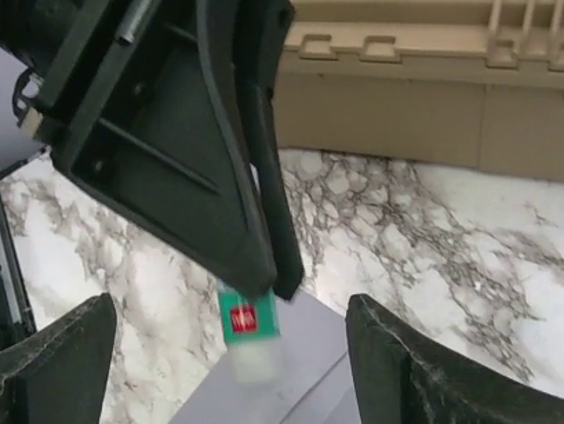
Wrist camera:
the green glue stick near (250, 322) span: 3 centimetres
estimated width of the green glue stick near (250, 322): 2 centimetres
